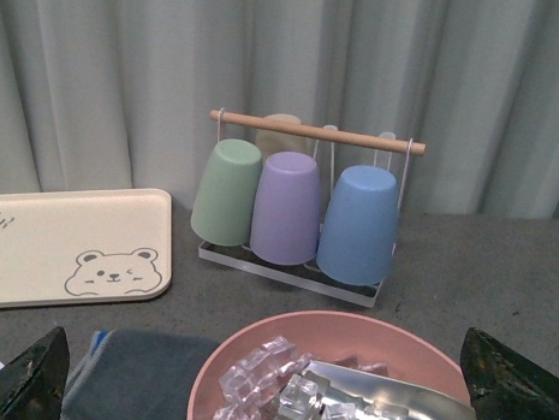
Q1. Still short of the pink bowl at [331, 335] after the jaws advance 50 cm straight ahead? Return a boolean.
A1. false

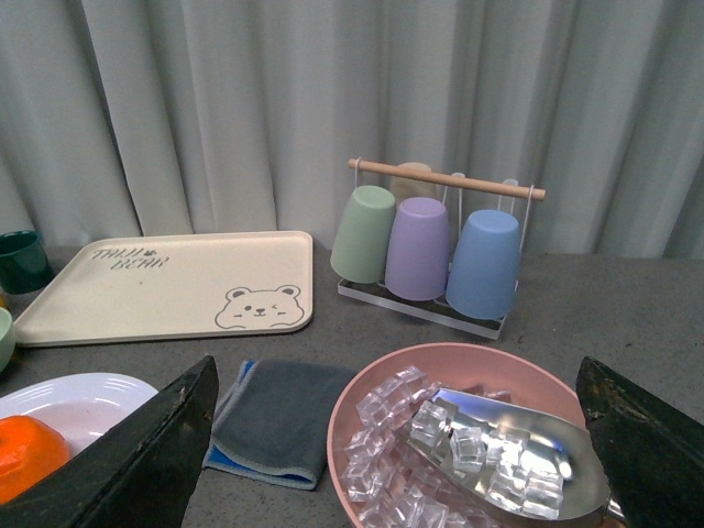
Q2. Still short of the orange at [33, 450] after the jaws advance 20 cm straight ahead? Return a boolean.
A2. false

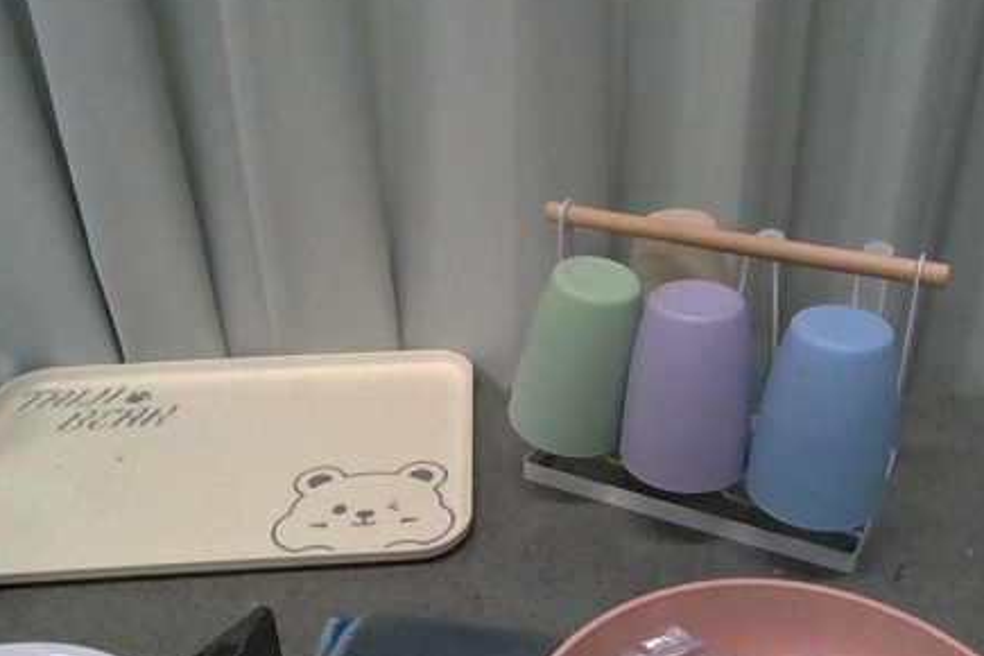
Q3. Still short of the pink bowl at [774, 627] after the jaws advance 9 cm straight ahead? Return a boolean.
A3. true

